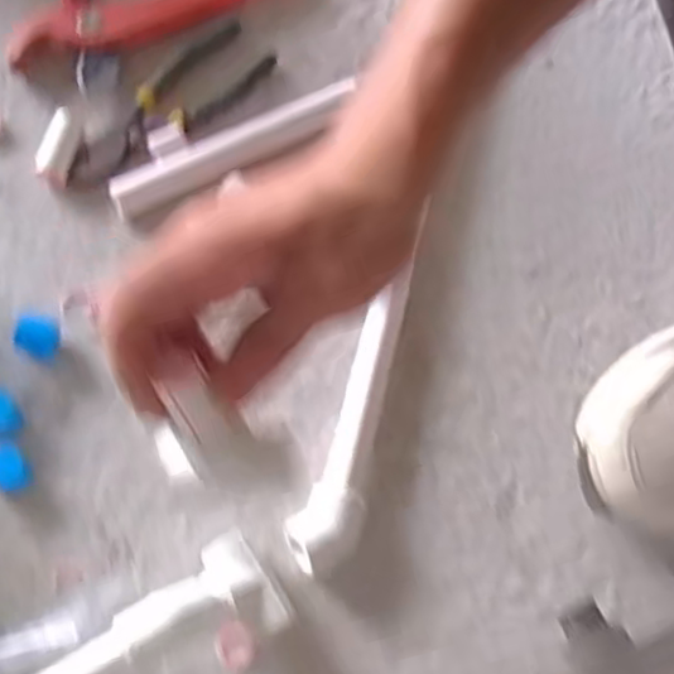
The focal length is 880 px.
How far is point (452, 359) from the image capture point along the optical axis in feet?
1.77

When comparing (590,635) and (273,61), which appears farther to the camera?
(273,61)

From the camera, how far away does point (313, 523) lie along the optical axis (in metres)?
0.47

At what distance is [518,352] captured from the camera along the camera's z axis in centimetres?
54.7

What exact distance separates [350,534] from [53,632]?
0.528 feet

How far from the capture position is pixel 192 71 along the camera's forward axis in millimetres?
606

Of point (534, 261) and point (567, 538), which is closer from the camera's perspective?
point (567, 538)

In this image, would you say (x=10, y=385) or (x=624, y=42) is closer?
(x=10, y=385)

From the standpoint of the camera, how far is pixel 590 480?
0.48 metres

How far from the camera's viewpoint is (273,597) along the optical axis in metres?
0.46

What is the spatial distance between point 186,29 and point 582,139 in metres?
0.28

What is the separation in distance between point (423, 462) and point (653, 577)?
14.3 cm

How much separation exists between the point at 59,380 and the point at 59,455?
0.05m

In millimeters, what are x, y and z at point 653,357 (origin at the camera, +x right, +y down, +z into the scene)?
(182, 12, 509)

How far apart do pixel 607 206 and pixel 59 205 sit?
14.06 inches

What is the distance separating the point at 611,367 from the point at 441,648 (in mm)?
191

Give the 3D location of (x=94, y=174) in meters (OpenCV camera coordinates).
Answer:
(-0.157, -0.104, 0.575)

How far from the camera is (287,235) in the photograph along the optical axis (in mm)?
322

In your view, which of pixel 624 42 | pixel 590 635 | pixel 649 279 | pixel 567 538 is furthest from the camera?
pixel 624 42

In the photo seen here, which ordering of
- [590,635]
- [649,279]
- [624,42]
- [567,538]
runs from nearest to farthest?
[590,635], [567,538], [649,279], [624,42]

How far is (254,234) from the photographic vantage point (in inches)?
12.73

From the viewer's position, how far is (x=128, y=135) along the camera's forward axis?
0.58 meters

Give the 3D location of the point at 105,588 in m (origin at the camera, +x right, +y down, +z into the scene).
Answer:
(-0.127, 0.138, 0.476)
